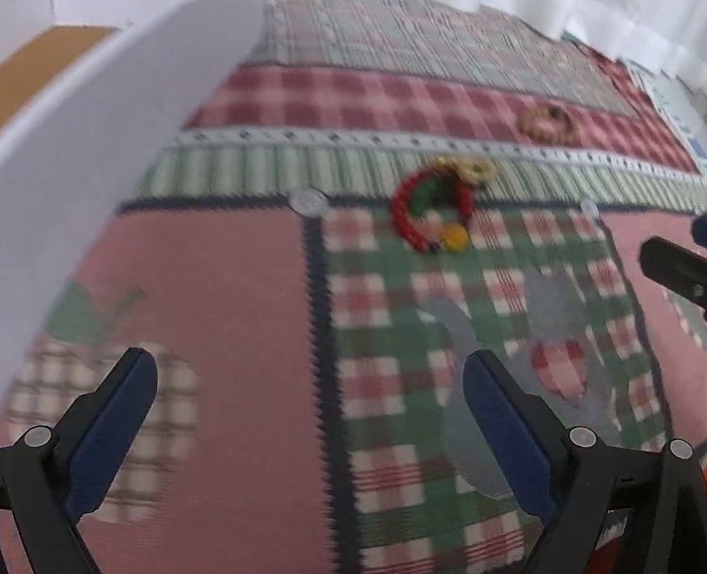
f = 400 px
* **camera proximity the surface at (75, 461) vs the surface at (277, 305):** the surface at (75, 461)
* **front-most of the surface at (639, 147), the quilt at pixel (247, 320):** the quilt at pixel (247, 320)
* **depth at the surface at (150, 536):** 0.136 meters
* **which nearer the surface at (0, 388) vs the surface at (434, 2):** the surface at (0, 388)
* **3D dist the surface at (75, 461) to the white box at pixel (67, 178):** 0.157 meters
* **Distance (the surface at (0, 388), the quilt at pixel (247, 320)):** 0.144 meters
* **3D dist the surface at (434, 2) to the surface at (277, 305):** 0.512 meters
